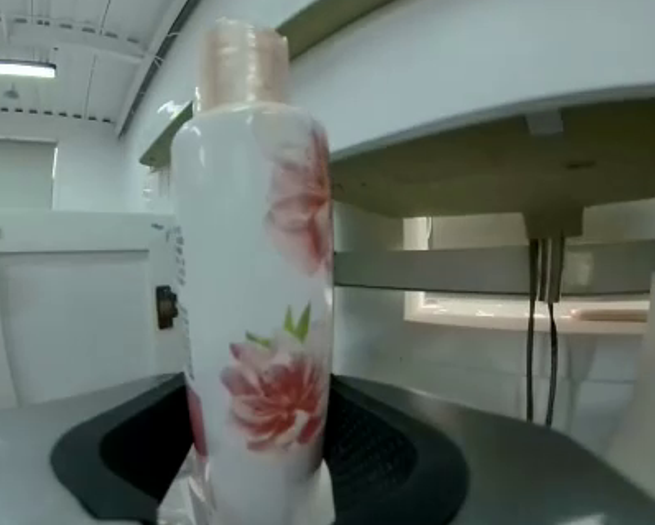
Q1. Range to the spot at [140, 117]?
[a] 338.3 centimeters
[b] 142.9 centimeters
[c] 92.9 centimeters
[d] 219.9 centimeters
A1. [d]

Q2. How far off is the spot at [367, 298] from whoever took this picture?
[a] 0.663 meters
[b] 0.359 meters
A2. [a]

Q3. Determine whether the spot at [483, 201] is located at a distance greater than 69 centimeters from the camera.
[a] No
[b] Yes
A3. [a]

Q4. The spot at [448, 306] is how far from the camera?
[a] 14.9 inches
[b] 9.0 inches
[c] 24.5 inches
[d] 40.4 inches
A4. [c]

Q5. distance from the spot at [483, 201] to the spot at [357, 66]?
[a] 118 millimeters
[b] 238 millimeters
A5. [b]

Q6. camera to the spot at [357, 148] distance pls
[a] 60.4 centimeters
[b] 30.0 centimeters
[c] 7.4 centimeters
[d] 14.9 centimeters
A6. [d]

